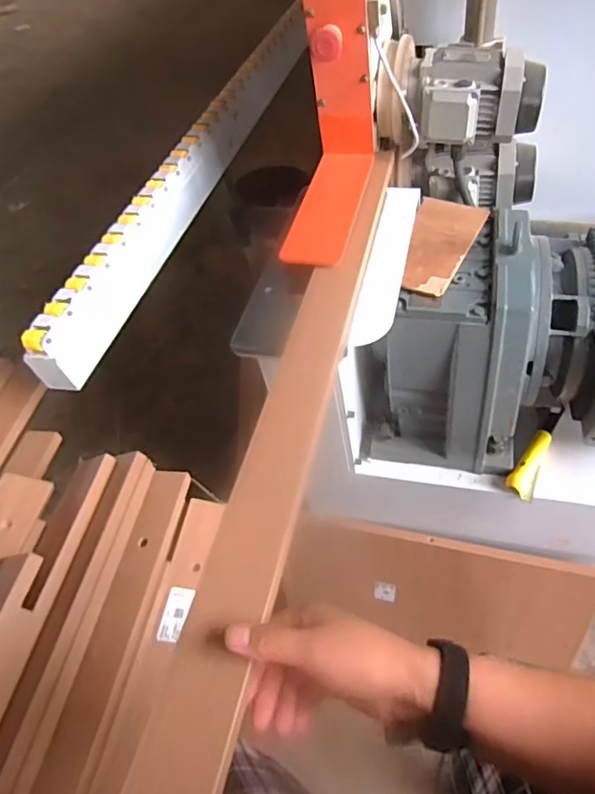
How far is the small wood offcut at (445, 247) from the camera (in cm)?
72.8
